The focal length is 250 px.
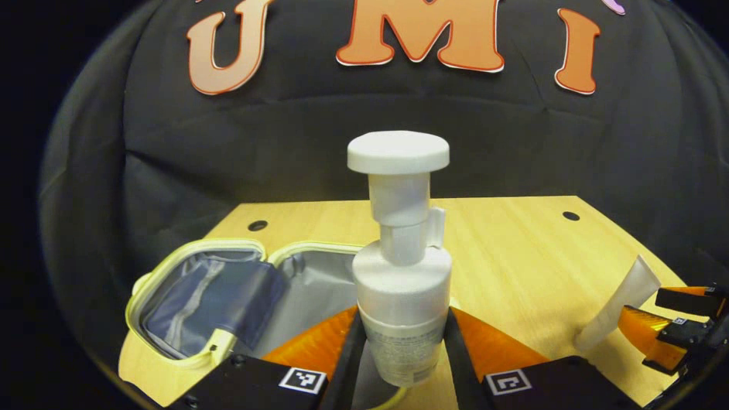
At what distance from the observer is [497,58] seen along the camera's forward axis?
0.418m

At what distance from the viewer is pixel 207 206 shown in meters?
0.746

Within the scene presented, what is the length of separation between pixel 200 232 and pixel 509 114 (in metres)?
1.070

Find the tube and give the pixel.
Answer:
(620, 305)

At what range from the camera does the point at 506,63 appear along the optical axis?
42.5 cm

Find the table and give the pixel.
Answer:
(515,259)

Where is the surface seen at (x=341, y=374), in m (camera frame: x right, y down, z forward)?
(-0.012, 0.073, 0.073)

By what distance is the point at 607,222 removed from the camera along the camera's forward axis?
46.3cm

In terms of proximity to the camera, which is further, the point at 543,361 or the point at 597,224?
the point at 597,224

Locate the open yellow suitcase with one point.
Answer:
(183,305)

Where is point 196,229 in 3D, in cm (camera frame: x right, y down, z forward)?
(-62.4, 9.5, 75.9)

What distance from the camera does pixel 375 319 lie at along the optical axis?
107mm

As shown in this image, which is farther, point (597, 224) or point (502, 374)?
point (597, 224)

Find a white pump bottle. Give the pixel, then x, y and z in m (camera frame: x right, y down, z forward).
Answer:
(398, 289), at (0.013, 0.038, 0.093)

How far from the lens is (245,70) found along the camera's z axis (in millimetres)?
467

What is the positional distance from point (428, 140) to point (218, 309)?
40.7 cm

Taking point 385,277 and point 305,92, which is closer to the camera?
point 385,277

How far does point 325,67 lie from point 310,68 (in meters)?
0.035

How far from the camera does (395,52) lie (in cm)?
44.0

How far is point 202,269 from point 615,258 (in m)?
0.889

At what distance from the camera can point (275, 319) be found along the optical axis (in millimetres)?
330
